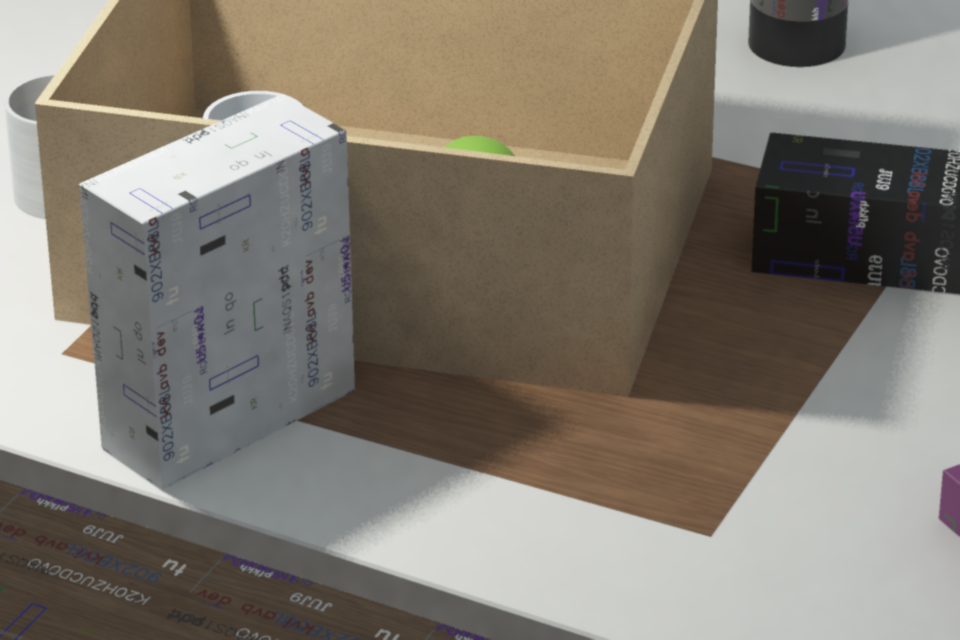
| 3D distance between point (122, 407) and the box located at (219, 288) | 11 cm |
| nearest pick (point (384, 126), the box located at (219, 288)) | the box located at (219, 288) |
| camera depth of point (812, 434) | 217 cm |
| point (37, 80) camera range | 241 cm |
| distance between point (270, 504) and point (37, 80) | 45 cm |
